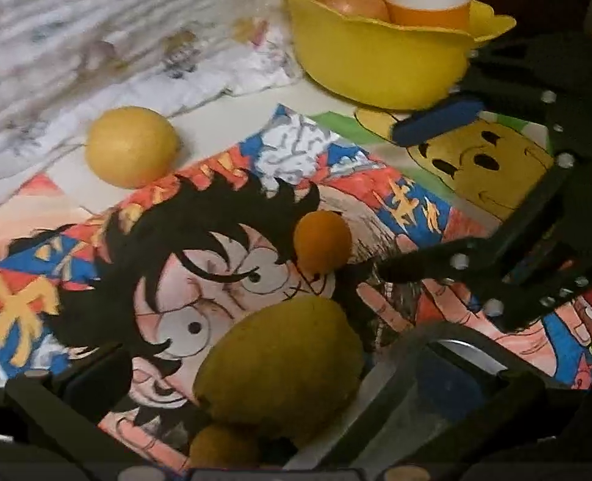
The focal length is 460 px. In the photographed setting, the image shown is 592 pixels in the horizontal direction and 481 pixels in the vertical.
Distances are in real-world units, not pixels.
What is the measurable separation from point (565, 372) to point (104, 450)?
0.234m

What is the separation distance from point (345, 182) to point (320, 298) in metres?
0.122

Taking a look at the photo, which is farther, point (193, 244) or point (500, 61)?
point (193, 244)

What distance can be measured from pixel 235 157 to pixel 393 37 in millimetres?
149

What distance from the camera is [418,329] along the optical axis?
0.745 ft

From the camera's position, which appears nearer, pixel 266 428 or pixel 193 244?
pixel 266 428

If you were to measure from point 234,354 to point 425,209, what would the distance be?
157 mm

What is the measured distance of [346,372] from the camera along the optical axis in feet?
0.591

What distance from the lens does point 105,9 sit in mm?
266

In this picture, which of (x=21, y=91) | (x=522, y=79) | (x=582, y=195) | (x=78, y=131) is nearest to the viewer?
(x=582, y=195)

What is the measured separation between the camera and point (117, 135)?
0.874 feet

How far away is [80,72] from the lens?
0.283 metres

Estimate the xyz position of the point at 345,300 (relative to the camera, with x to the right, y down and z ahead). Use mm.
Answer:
(28, 34, 251)

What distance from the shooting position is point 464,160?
1.176 ft

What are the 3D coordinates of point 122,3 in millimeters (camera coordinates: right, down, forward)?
(-122, -170, 275)

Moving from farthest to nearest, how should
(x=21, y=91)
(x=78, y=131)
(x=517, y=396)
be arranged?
(x=78, y=131)
(x=21, y=91)
(x=517, y=396)

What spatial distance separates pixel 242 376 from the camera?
0.168 m

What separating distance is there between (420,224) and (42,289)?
226 mm

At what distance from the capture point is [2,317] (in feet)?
0.680

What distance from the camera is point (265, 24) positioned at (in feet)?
1.356

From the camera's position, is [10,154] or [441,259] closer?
[441,259]

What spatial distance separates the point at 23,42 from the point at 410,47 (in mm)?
276

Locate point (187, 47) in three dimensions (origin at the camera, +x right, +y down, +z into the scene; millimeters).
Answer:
(-92, -165, 355)
